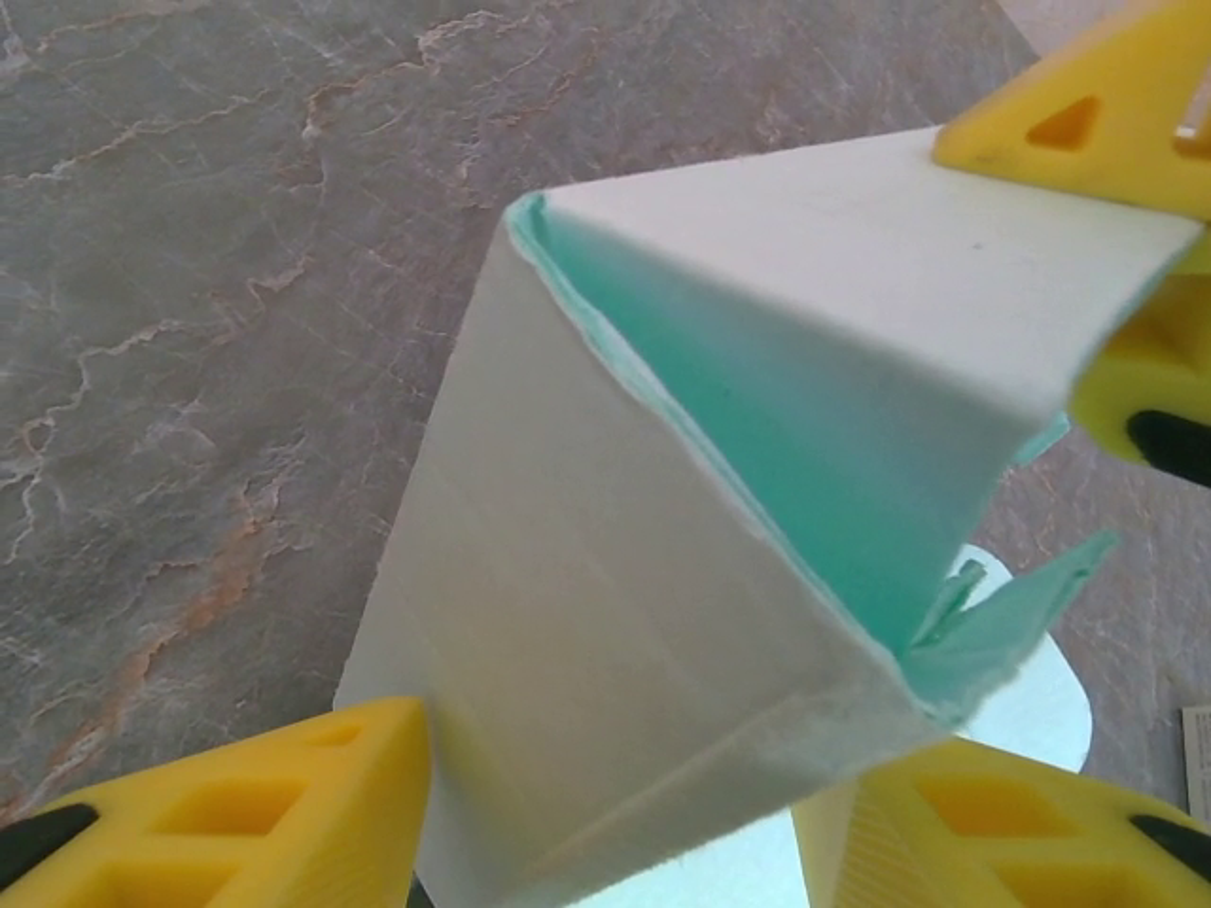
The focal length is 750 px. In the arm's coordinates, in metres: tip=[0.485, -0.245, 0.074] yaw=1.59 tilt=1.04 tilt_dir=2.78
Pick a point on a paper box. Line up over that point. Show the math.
Paper box: pixel (625, 627)
Going straight down, the gripper lands at: (446, 765)
Gap right in the image: about -0.020 m, ignoring height (the point only appears right of the landing spot because of the viewpoint)
Gap up in the image: about 0.002 m
Image right, in the arm's axes = (cos(yaw), sin(yaw)) = (cos(1.59), sin(1.59)) = (-0.019, 1.000)
Image up, in the arm's axes = (-sin(yaw), cos(yaw)) = (-1.000, -0.019)
Move = gap right * image right + gap up * image up = -0.020 * (-0.019, 1.000) + 0.002 * (-1.000, -0.019) = (-0.002, -0.020) m
New position = tip + move = (0.485, -0.245) + (-0.002, -0.020) = (0.483, -0.265) m
Distance to move = sqrt((-0.002)^2 + (-0.020)^2) = 0.02010 m
Lined up before the move (within 0.02 m)? 0.02010 >= 0.02, so no
